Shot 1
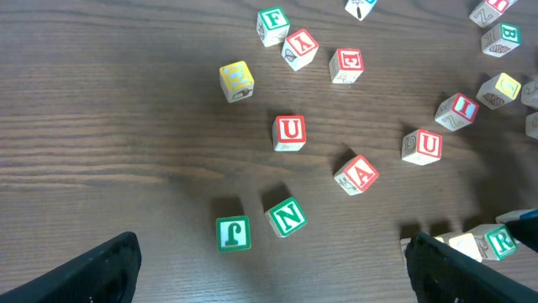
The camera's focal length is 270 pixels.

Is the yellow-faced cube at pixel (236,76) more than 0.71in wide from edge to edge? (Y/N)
Y
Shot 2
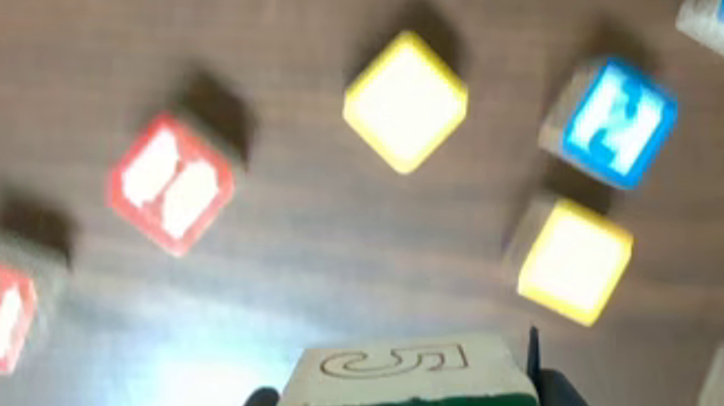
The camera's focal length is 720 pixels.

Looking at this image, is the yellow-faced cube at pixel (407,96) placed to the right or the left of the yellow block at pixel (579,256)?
left
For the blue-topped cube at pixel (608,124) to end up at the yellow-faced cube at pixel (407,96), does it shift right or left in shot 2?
left
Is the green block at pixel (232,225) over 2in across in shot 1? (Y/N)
N
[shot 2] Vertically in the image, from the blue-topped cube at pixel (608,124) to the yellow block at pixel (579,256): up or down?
down
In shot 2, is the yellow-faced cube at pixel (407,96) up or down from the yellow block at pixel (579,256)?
up
